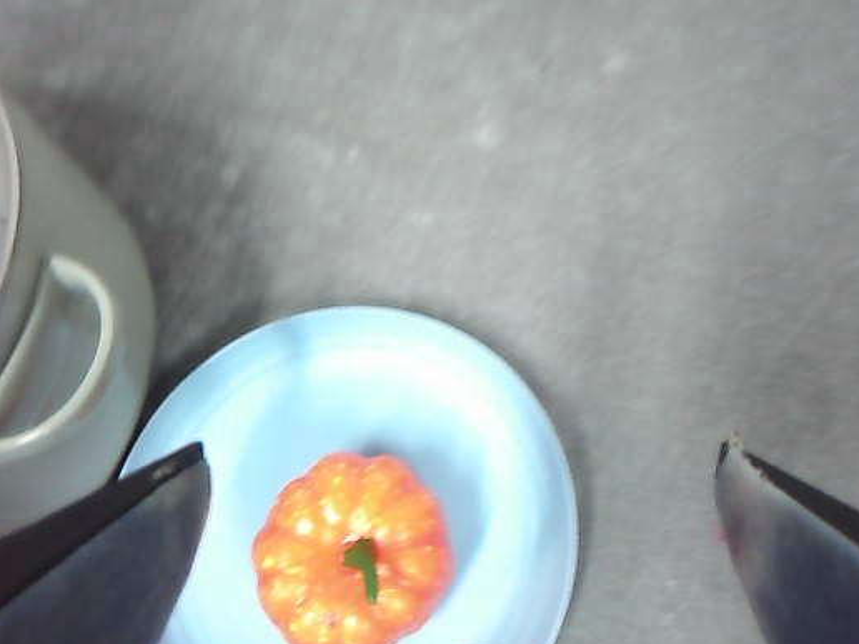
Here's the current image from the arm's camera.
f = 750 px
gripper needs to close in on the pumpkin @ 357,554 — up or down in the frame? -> Down
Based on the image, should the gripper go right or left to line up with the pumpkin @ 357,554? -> Left
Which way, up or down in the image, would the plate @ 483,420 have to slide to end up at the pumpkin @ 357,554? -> Down
